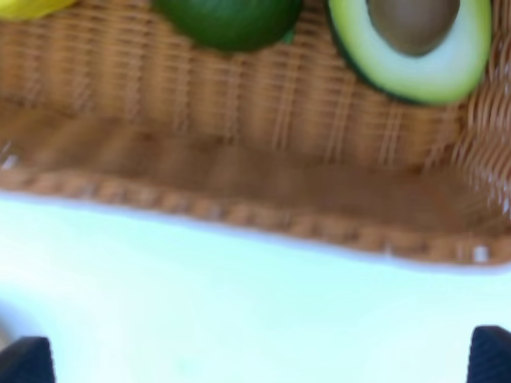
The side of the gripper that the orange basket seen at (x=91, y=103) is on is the left.
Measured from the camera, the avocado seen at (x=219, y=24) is 236 mm away.
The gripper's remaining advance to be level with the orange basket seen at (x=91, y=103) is 189 mm.
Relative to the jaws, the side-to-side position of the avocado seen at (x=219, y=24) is 9 mm left.
